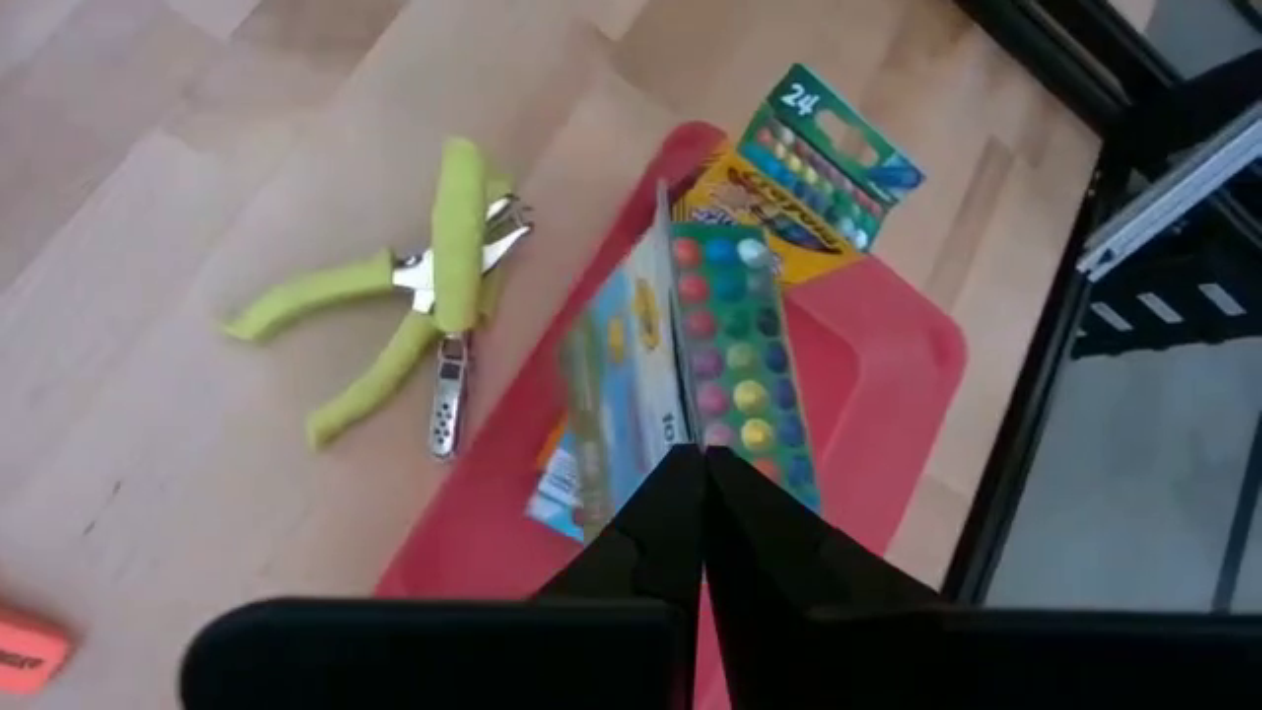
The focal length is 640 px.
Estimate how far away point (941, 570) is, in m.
0.382
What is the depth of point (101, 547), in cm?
24.9
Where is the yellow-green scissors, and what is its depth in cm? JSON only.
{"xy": [480, 229], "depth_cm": 25.7}
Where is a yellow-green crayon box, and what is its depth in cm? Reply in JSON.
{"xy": [813, 176], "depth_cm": 25.4}
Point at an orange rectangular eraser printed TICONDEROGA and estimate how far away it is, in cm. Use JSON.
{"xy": [32, 639], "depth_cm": 23.1}
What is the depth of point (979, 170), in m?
0.429
